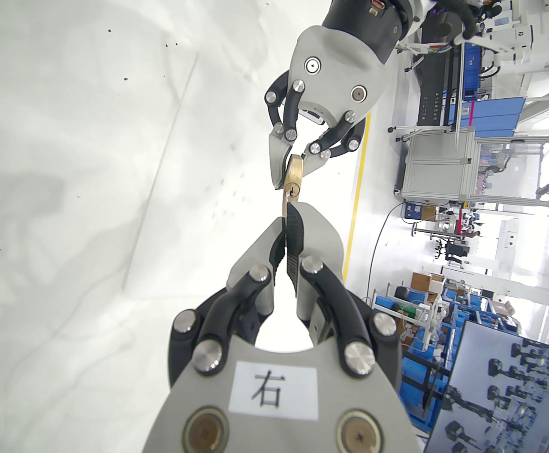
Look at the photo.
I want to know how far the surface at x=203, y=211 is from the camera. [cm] 25.9cm.
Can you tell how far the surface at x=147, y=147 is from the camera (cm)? 21.0cm.
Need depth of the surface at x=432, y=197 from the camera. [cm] 268.7cm.
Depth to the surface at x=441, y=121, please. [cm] 231.0cm.
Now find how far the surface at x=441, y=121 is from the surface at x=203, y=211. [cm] 310.3cm.
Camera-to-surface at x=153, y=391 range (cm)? 24.1cm.
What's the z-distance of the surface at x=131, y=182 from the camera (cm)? 20.5cm.
